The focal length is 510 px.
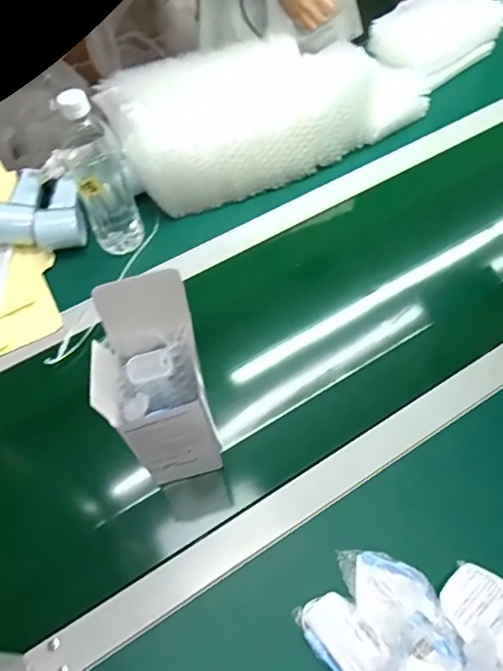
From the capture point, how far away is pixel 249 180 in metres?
0.747

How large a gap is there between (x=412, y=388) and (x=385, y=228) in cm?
34.5

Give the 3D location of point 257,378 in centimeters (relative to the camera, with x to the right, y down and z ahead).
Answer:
(1.2, 9.1, 108.6)

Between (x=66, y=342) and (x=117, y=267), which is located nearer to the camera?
(x=66, y=342)

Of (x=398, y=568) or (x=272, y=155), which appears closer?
(x=398, y=568)

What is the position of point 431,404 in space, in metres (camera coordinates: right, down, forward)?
(0.250, 0.096, 0.710)

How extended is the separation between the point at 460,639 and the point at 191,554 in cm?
32.1

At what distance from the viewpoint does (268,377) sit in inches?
42.67

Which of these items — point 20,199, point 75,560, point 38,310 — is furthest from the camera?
point 75,560

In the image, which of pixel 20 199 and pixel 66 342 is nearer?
pixel 66 342

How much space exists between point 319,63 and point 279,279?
49.2cm

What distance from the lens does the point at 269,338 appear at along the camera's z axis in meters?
1.246

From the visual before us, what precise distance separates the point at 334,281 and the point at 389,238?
0.174 meters

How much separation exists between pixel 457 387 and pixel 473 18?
666mm

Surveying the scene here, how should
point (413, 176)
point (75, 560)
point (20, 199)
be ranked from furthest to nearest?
point (75, 560) > point (413, 176) > point (20, 199)

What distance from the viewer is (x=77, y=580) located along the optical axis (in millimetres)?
1094

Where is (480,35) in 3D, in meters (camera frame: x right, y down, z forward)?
(0.408, -0.533, 0.910)

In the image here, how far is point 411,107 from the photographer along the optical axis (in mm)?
831

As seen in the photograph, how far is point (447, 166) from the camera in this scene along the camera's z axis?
2.666 feet

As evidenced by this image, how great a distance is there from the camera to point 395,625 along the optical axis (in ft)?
1.421

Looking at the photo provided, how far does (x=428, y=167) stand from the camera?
0.842 m

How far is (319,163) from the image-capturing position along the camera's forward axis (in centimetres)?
78.3

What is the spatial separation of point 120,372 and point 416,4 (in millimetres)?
817
